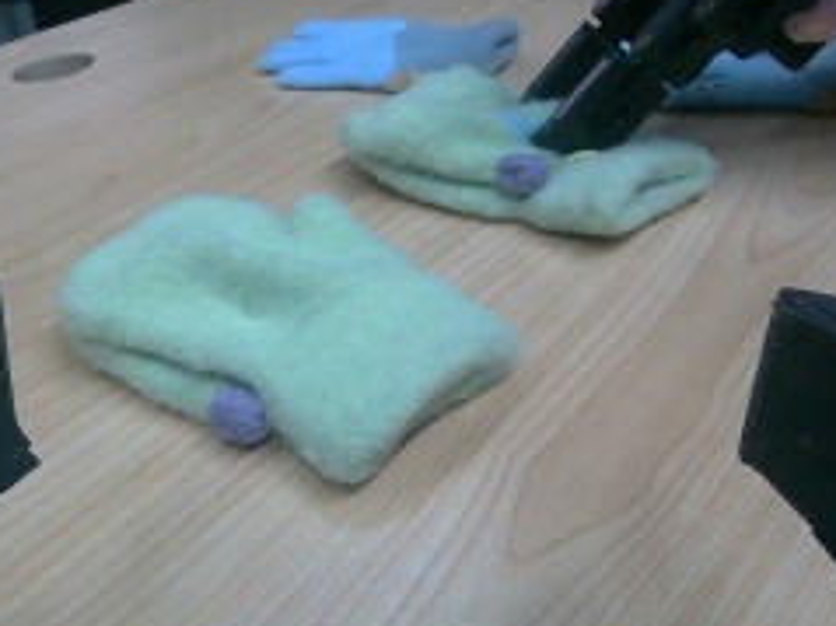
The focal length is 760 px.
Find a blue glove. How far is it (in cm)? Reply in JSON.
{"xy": [341, 50], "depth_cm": 38.8}
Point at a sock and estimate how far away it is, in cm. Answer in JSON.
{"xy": [438, 141], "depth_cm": 25.5}
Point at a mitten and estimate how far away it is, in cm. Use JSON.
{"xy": [243, 309], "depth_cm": 20.0}
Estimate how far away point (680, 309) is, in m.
0.203
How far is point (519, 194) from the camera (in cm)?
24.1
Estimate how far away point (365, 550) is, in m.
0.152
